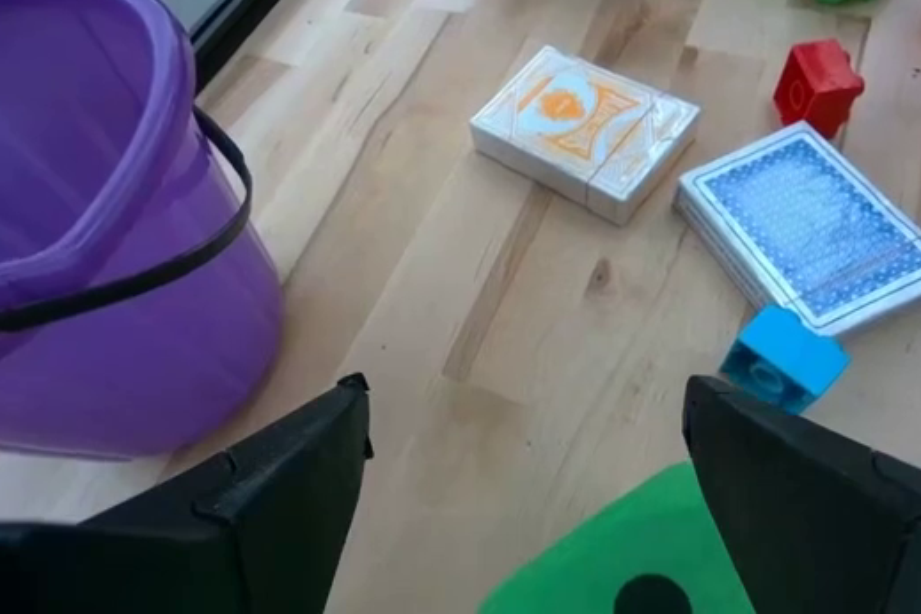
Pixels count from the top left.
Looking down the gripper's axis, the fingertips are behind the green black-dotted die at pixel (652, 552) by 0.7 centimeters.
The end effector points straight at the green black-dotted die at pixel (652, 552) after shifting 2.9 centimeters to the right and 4.4 centimeters down.
